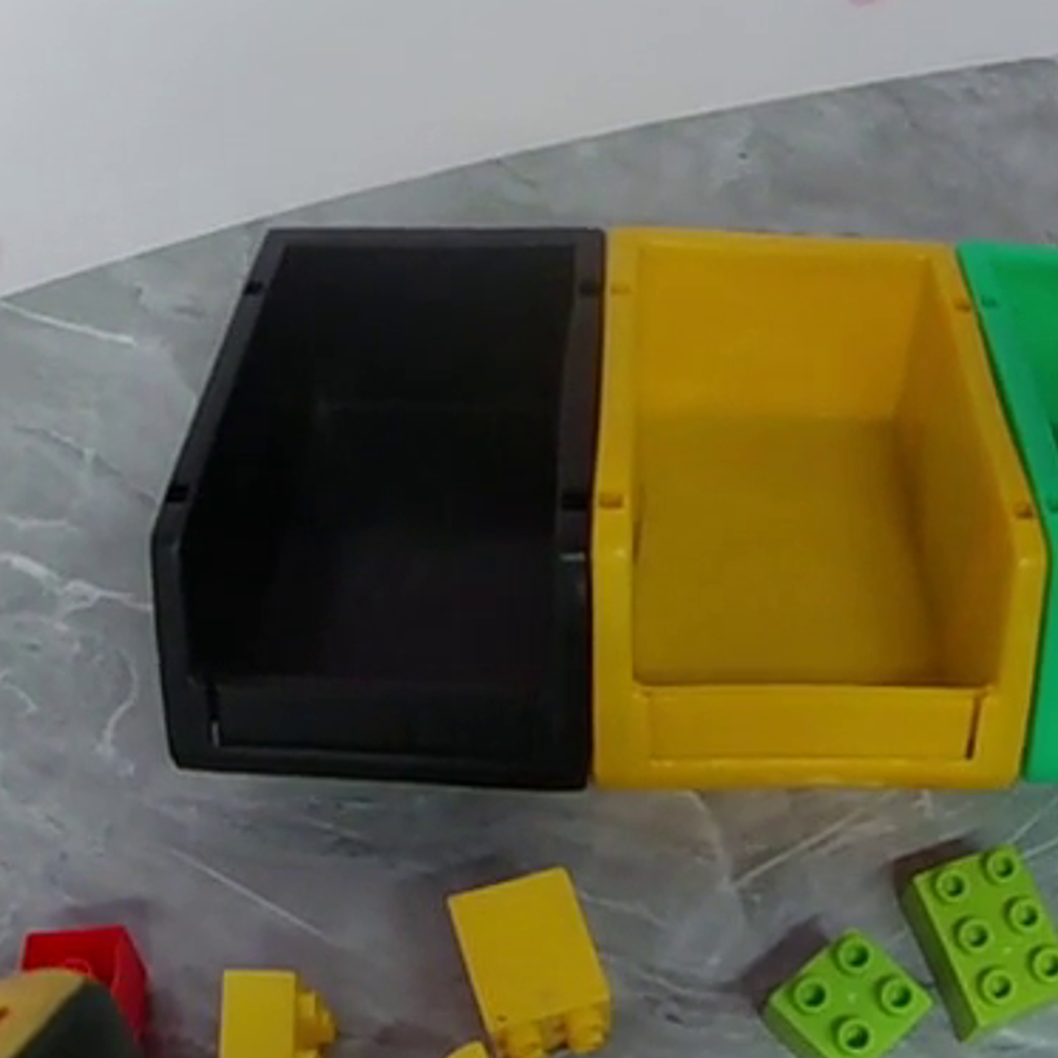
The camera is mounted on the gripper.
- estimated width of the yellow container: 12.0 cm
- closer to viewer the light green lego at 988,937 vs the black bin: the light green lego
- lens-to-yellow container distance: 41.2 cm
